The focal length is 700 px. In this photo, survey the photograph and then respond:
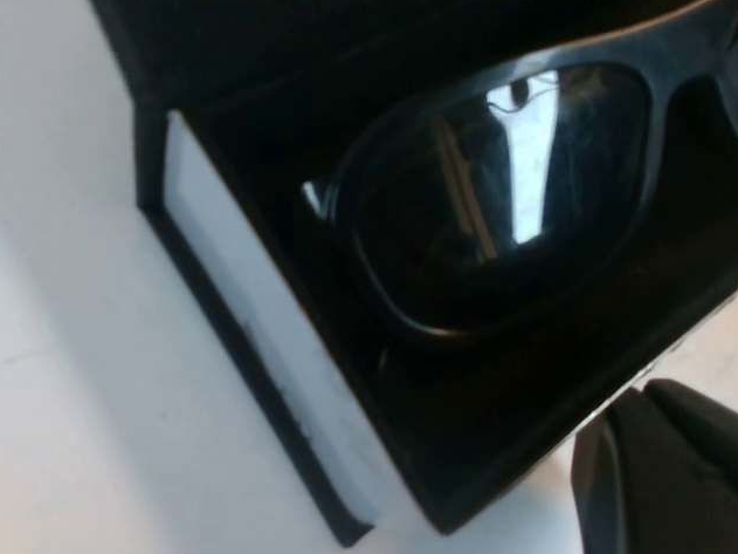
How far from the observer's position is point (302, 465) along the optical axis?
11.6 cm

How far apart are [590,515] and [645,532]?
0.118ft

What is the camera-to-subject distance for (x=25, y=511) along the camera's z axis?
104 millimetres

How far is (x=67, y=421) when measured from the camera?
0.361 ft

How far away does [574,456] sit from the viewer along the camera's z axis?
11.7cm

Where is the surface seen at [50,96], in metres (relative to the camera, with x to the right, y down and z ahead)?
(-0.055, -0.031, 0.124)

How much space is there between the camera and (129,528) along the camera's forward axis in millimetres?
107

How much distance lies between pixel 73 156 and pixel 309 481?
0.068 meters

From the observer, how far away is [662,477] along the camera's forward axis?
82 millimetres

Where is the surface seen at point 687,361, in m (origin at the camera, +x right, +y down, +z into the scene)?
(0.058, 0.016, 0.131)

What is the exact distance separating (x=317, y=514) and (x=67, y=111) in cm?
8.1

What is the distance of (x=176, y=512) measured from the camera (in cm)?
11.0

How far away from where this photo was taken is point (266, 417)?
0.117 meters

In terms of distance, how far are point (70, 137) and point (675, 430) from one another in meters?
0.106

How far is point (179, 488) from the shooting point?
0.111 m

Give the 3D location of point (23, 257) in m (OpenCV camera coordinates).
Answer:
(-0.056, -0.003, 0.115)
